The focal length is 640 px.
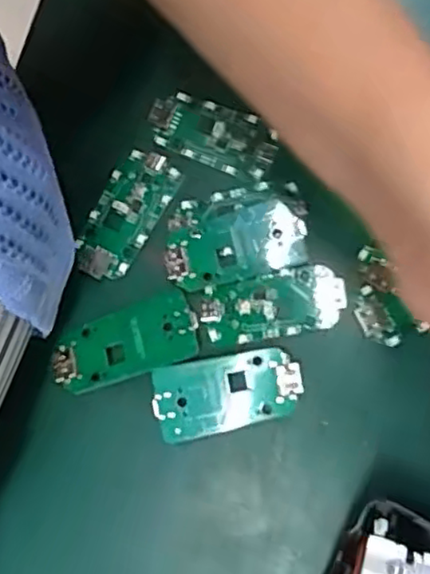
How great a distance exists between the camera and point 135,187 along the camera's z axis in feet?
1.012

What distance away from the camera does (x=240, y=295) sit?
0.292 m

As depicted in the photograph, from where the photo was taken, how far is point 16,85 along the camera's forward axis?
0.883 ft

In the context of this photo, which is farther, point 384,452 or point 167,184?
point 167,184

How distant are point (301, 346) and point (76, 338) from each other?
101 mm

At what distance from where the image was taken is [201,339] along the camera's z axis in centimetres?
29.3

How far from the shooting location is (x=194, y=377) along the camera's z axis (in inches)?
11.31

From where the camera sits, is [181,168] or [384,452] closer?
[384,452]

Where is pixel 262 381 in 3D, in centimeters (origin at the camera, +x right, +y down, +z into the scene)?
(2.1, 4.0, 28.3)

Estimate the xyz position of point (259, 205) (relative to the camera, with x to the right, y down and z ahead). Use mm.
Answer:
(21, -38, 296)

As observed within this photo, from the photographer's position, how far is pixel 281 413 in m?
0.281

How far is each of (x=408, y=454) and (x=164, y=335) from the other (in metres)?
0.116

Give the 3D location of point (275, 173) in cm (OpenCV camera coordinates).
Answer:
(2.9, -5.4, 29.6)

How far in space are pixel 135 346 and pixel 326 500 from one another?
0.105m

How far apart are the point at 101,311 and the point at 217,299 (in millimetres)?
53

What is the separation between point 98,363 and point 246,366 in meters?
0.066

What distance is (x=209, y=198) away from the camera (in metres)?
0.301

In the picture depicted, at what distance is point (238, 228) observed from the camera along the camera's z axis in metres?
0.295

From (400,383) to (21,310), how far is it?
0.158 m

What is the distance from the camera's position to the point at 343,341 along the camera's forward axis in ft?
0.927
